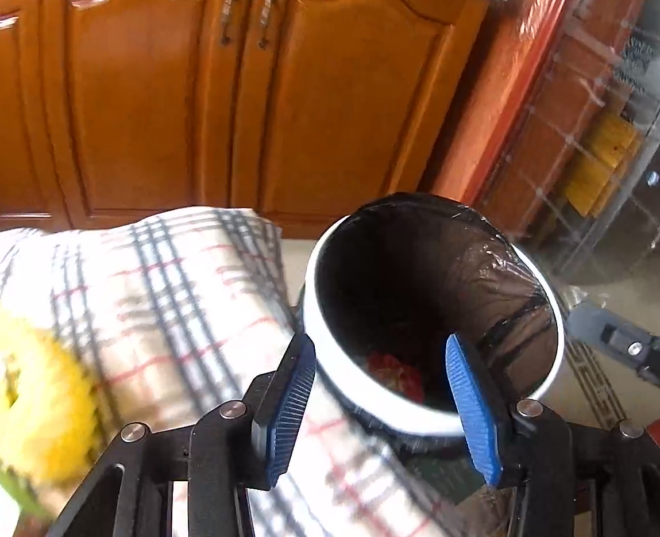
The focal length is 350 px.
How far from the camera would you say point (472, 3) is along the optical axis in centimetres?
47.8

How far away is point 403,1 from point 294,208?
487 millimetres

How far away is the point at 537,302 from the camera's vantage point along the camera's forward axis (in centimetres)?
25.5

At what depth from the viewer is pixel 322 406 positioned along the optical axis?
183 mm

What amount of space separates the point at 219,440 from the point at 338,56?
24.73 inches

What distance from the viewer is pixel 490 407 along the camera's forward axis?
0.244 feet

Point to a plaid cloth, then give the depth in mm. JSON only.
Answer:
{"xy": [191, 294], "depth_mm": 221}

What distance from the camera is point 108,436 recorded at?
0.15 m

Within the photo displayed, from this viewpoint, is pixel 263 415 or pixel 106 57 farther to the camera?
pixel 106 57

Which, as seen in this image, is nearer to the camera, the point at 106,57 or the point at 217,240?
the point at 217,240

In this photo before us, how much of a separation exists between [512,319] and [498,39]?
635 millimetres

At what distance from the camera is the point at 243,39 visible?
50.0 cm

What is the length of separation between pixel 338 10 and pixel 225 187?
16.27 inches

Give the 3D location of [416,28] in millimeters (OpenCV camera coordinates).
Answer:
(140, -426, 517)

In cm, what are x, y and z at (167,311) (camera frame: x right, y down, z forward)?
(-10.3, 2.7, 20.8)

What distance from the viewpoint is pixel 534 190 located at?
25.82 inches

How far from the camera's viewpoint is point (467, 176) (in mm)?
706

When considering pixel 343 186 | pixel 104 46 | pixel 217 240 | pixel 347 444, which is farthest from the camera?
pixel 343 186
